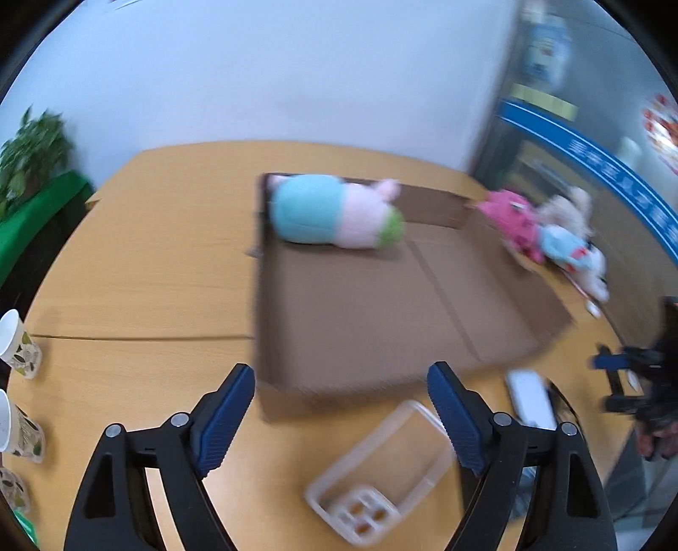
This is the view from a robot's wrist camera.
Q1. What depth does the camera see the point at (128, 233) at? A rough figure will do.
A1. Roughly 14 inches.

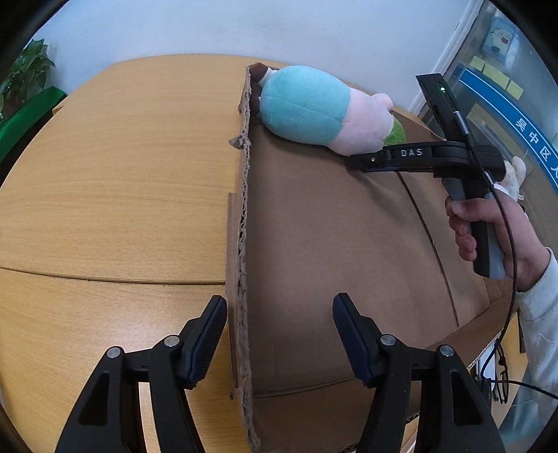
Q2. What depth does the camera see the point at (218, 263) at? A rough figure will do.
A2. Roughly 6 inches.

